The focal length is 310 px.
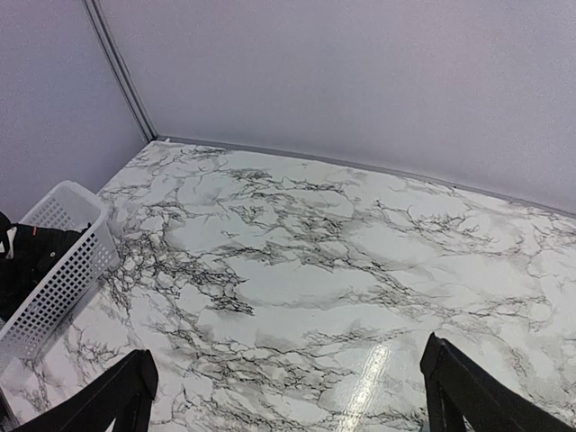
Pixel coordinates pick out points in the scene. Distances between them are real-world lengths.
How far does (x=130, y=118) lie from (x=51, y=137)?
252 mm

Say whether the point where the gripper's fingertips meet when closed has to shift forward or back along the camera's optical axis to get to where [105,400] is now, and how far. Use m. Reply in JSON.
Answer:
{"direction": "back", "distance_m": 0.030}

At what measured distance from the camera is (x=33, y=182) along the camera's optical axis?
0.586 meters

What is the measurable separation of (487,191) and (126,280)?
0.647 meters

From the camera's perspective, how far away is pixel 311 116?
0.555m

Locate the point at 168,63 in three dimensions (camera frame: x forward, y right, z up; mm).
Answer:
(623, -257, 345)

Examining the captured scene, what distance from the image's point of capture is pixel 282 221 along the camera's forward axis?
1.633 feet

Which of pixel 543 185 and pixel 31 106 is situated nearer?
pixel 543 185

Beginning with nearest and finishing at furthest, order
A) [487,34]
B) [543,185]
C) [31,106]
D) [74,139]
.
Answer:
[487,34]
[543,185]
[31,106]
[74,139]

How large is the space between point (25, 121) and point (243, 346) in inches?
27.07

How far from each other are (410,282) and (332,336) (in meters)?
0.126

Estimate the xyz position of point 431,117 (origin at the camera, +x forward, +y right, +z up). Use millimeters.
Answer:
(436, 239, 153)

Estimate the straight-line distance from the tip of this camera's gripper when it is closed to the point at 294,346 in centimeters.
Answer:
28.0

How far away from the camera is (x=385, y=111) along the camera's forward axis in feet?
1.548

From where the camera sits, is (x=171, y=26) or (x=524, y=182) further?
(x=171, y=26)

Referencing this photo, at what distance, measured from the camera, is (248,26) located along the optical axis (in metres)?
0.471

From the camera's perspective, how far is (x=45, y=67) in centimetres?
53.0

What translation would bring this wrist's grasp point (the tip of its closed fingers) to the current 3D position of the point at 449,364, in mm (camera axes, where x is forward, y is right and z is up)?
(-15, 51, 5)

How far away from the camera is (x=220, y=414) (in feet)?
0.997

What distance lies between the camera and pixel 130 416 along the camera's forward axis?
7.9 centimetres

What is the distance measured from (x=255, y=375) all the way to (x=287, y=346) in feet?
0.174

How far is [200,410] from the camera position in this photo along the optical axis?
0.309 meters

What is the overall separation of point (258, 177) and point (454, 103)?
1.222ft

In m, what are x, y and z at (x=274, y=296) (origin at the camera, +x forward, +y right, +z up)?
(0.406, -0.009, -0.111)

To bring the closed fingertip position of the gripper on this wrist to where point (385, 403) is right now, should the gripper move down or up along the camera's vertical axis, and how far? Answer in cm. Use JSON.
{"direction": "down", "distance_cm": 15.4}

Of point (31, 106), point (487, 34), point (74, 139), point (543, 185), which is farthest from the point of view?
point (74, 139)

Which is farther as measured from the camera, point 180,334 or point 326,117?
point 326,117
